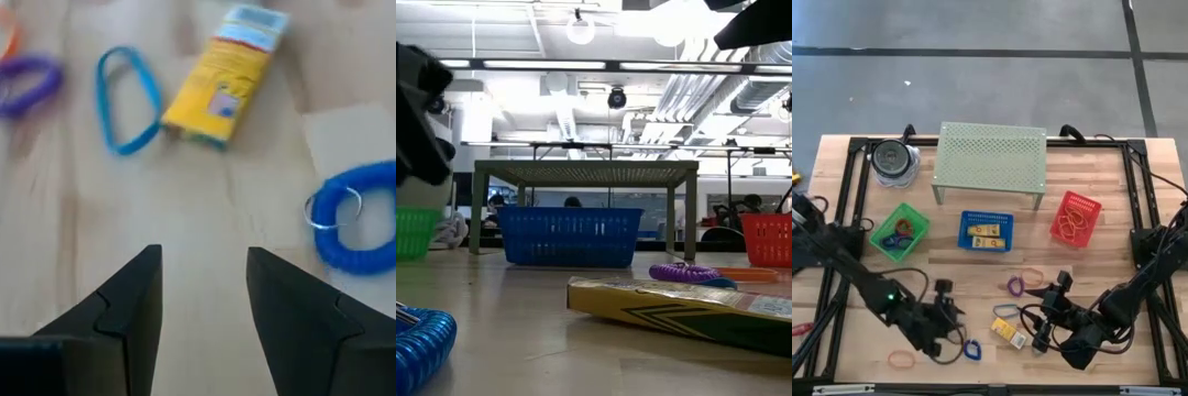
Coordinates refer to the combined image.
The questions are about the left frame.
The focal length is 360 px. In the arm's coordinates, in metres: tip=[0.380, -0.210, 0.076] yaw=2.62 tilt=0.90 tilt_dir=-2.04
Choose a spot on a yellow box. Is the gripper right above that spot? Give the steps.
Yellow box: pixel (226, 76)
Where the gripper would land: (203, 314)
Offset right in the picture ≈ 0.018 m
Offset up in the picture ≈ 0.117 m
Picture right, in the arm's axes = (cos(yaw), sin(yaw)) = (cos(2.62), sin(2.62)) = (-0.867, 0.498)
Picture up, in the arm's axes = (-sin(yaw), cos(yaw)) = (-0.498, -0.867)
Move = offset right * picture right + offset up * picture up = 0.018 * (-0.867, 0.498) + 0.117 * (-0.498, -0.867) = (-0.074, -0.092) m
New position = tip + move = (0.380, -0.210) + (-0.074, -0.092) = (0.306, -0.302) m
Length of the move = sqrt((-0.074)^2 + (-0.092)^2) = 0.118 m
Lined up (within 0.02 m)? 0.118 >= 0.02, so no
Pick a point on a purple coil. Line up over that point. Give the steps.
Purple coil: pixel (19, 86)
Where the gripper would land: (203, 314)
Offset right in the picture ≈ -0.109 m
Offset up in the picture ≈ 0.141 m
Picture right, in the arm's axes = (cos(yaw), sin(yaw)) = (cos(2.62), sin(2.62)) = (-0.867, 0.498)
Picture up, in the arm's axes = (-sin(yaw), cos(yaw)) = (-0.498, -0.867)
Move = offset right * picture right + offset up * picture up = -0.109 * (-0.867, 0.498) + 0.141 * (-0.498, -0.867) = (0.024, -0.177) m
New position = tip + move = (0.380, -0.210) + (0.024, -0.177) = (0.404, -0.387) m
Length of the move = sqrt(0.024^2 + (-0.177)^2) = 0.179 m
Lined up to begin with (within 0.02 m)? 0.179 >= 0.02, so no
